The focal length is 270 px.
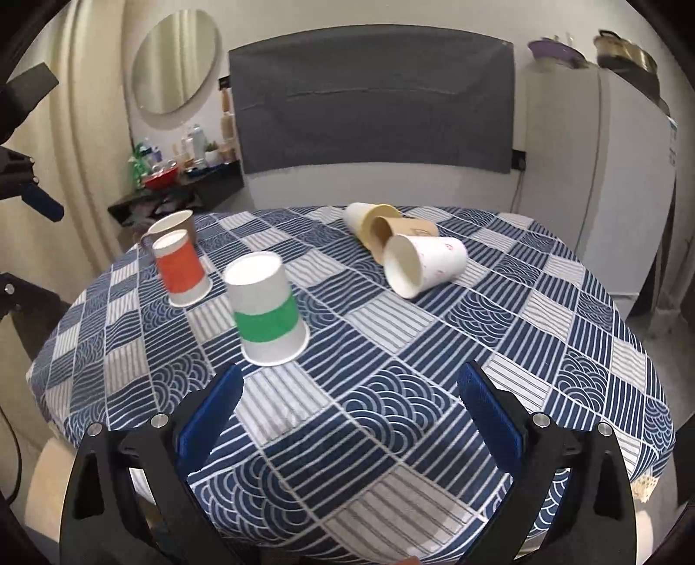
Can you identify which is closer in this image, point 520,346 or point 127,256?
point 520,346

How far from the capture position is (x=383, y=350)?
256 millimetres

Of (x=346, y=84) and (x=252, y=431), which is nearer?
(x=252, y=431)

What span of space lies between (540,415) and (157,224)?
608 mm

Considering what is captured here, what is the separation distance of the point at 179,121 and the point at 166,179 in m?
0.35

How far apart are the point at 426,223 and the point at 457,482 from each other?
0.33 meters

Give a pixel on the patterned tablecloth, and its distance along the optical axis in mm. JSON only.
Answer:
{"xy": [391, 391], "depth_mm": 217}

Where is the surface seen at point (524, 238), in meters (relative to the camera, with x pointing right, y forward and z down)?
(0.353, 0.439, -0.100)

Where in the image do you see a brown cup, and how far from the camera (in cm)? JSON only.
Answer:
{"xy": [174, 224], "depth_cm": 43.5}

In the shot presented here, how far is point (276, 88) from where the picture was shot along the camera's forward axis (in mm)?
825

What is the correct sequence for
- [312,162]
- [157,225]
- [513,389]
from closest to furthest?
1. [513,389]
2. [157,225]
3. [312,162]

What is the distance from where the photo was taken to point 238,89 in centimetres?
82.9

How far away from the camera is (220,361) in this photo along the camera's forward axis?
250 millimetres

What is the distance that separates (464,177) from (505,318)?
35.15 inches

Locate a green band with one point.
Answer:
(267, 311)

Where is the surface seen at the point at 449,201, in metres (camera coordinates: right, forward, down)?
(0.435, 1.027, -0.369)

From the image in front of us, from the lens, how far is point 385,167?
98.2 cm

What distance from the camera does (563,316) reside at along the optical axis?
0.27 m

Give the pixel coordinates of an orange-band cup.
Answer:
[180, 272]

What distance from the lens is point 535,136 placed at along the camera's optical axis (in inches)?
28.90

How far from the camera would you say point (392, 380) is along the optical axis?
22.7 cm
